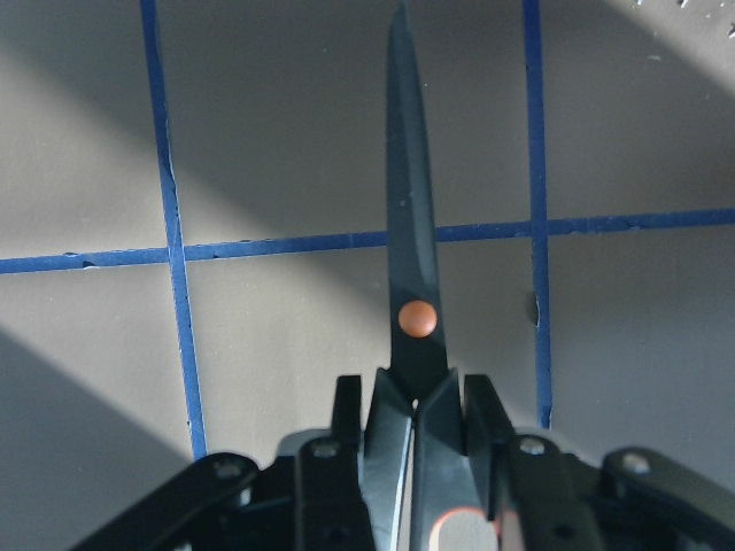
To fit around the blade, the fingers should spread 0.012 m.
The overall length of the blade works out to 0.102 m.
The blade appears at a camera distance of 0.144 m.
